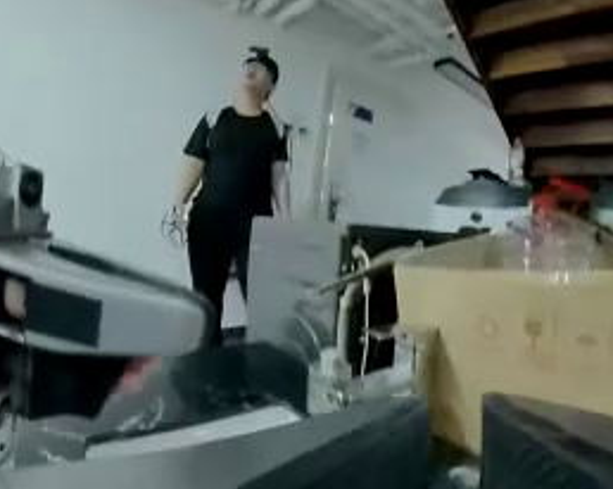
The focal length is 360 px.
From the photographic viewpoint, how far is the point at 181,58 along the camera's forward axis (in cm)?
243.8

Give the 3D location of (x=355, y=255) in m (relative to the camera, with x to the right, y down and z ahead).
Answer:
(0.113, 0.026, 0.868)

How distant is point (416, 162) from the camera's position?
342.2 centimetres

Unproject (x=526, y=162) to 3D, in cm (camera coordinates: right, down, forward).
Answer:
(146.9, -57.3, 210.0)

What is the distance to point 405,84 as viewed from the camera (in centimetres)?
323.8

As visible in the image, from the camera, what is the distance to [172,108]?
247.2 cm

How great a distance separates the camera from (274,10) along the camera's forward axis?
2.503 metres

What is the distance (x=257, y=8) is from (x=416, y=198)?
86.87 inches

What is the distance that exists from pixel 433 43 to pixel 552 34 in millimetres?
1321

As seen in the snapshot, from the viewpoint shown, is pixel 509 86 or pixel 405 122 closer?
pixel 509 86

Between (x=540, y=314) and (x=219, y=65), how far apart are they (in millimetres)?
2768

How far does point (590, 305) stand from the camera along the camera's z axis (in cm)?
25.9

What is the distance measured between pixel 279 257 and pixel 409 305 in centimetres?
63.0

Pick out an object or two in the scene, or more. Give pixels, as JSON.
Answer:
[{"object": "person", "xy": [231, 198]}]

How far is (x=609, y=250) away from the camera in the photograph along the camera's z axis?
53.0cm

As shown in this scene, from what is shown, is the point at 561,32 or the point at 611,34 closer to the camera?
the point at 611,34

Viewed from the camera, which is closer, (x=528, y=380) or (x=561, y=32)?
(x=528, y=380)

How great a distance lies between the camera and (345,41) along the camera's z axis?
290.7 centimetres
